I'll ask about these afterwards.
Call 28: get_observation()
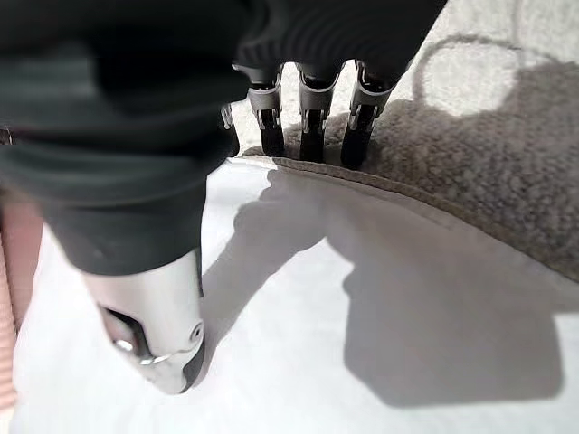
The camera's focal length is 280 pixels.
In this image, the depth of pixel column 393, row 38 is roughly 7.8 centimetres.
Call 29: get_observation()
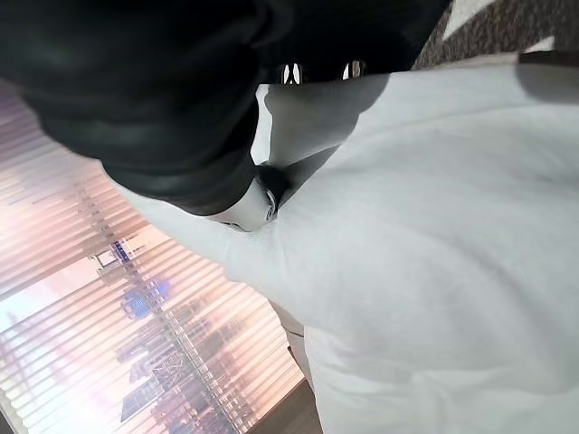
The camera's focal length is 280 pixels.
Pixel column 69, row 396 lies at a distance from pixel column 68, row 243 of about 50.5 centimetres.
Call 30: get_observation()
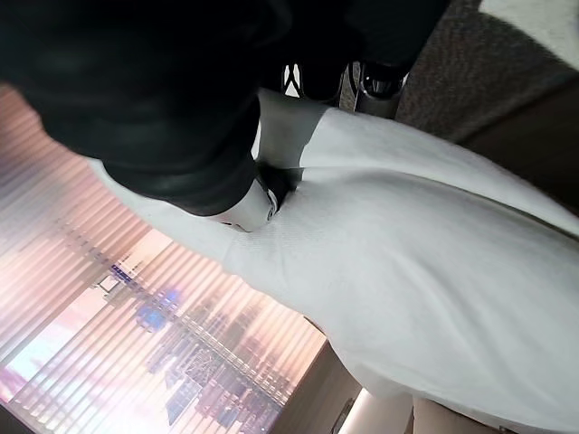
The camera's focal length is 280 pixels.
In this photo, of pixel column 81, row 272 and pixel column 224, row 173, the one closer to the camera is pixel column 224, row 173.
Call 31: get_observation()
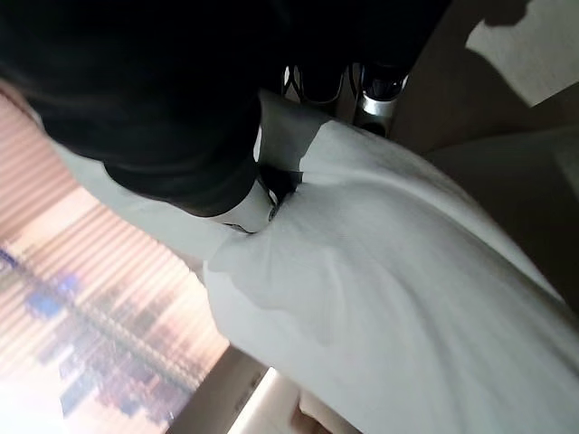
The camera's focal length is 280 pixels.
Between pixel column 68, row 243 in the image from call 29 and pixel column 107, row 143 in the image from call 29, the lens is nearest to pixel column 107, row 143 in the image from call 29.
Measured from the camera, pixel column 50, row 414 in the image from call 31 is 93.5 centimetres away.
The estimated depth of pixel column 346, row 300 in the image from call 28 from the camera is 12.6 centimetres.
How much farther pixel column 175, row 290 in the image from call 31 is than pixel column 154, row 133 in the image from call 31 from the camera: 120.3 centimetres.
